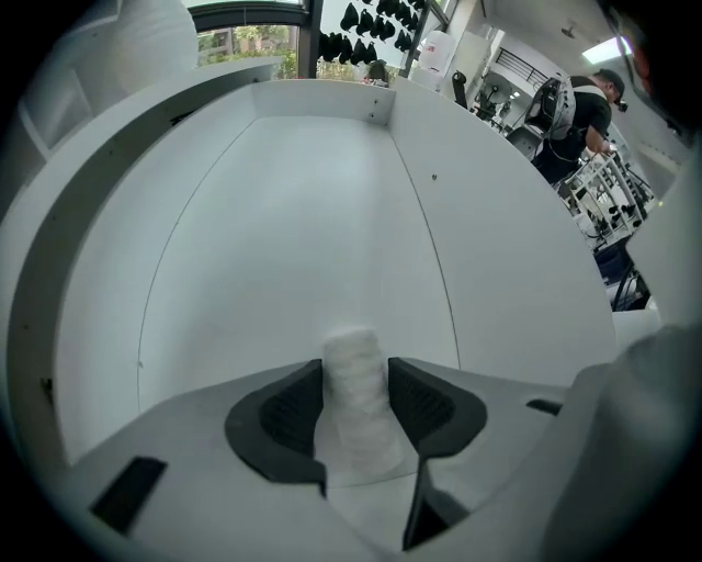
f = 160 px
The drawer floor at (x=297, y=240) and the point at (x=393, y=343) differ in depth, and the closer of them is the point at (x=393, y=343).
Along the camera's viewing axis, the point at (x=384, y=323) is 4.8 inches out.
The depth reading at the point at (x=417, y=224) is 6.6 inches.
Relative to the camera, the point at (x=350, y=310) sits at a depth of 4.8 inches.
